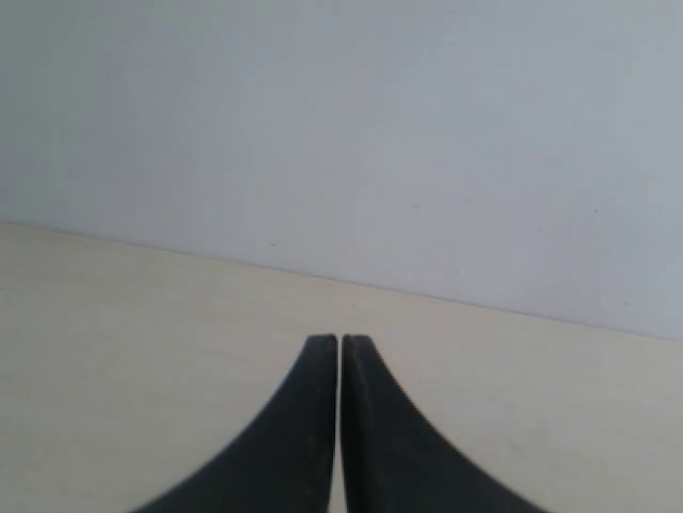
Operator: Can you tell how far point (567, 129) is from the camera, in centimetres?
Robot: 61.1 cm.
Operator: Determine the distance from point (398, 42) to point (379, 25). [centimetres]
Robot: 2.7 cm.
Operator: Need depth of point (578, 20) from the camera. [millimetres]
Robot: 559 mm.
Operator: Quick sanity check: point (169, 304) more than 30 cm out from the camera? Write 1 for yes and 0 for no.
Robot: 1
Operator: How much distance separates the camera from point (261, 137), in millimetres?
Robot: 624 mm.
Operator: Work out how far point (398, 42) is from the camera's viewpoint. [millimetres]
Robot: 571 mm.
